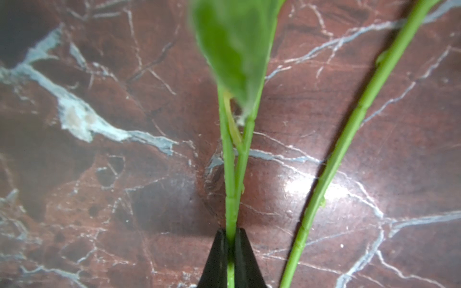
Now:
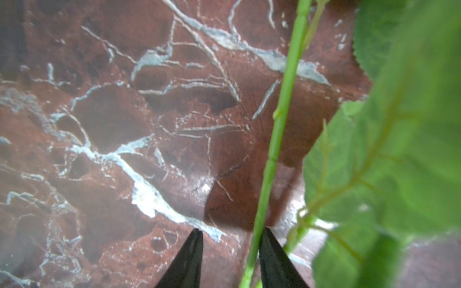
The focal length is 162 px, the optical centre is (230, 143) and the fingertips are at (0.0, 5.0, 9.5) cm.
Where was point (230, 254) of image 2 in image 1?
[188, 167]
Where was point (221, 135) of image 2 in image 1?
[142, 5]
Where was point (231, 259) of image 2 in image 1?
[191, 174]
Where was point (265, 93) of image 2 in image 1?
out of view
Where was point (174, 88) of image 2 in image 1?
out of view
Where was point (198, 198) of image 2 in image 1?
[135, 101]
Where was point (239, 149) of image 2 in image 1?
[168, 18]
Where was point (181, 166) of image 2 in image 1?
[106, 62]
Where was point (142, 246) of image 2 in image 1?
[88, 184]
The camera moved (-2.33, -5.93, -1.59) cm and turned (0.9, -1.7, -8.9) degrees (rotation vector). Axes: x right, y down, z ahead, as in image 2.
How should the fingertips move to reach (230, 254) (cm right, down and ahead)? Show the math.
In image 1: (188, 167)
Lens distortion: small
Without the rotation = (188, 167) rotated by (-0.9, 1.7, 8.9) degrees = (190, 163)
Parallax in y = 163 − 254 = -91 px
Pixels from centre = 163 − 143 = 20 px
Depth = (focal length × move down − pixels from centre × move ahead) ÷ parallax = (162 × (-5.93) − 20 × (-1.59)) ÷ (-91) = (-960.66 − (-31.8)) ÷ (-91) = -928.86 ÷ (-91) = 10.2 cm
Right of the camera ≈ 0.0 cm
Down from the camera ≈ 6.6 cm
Offset = (right, down, depth) − fingertips = (0.0, 6.6, 10.2) − (0.0, 5.0, 9.5) = (0.0, 1.6, 0.7) cm
Between the fingers? maybe
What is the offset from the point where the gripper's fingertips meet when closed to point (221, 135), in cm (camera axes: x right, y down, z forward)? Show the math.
In image 1: (142, 5)
Lens distortion: small
Without the rotation = (142, 5) rotated by (-0.9, 1.7, 8.9) degrees = (171, 0)
Parallax in y = 0 − 135 = -135 px
Pixels from centre = 0 − 143 = -143 px
Depth = (focal length × move down − pixels from centre × move ahead) ÷ parallax = (162 × (-5.93) − (-143) × (-1.59)) ÷ (-135) = (-960.66 − 227.37) ÷ (-135) = -1188.03 ÷ (-135) = 8.8 cm
Right of the camera = (x − centre x) × depth ÷ focal length = (221 − 230) × 8.8 ÷ 162 = -0.5 cm
Down from the camera = (y − centre y) × depth ÷ focal length = (135 − 143) × 8.8 ÷ 162 = -0.4 cm
Offset = (right, down, depth) − fingertips = (-0.5, -0.4, 8.8) − (0.0, 5.0, 9.5) = (-0.5, -5.4, -0.7) cm
Between the fingers? no
